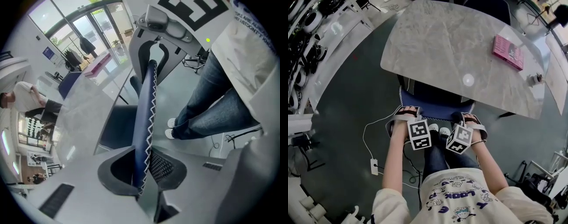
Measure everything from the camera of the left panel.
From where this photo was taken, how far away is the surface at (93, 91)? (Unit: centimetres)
It's about 29.4 centimetres away.
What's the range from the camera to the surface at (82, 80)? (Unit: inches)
About 16.4 inches from the camera.
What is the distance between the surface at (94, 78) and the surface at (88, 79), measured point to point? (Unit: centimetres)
Somewhere around 8.6 centimetres.
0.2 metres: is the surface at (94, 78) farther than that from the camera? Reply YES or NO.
YES
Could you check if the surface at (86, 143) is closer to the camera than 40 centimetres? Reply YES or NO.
YES
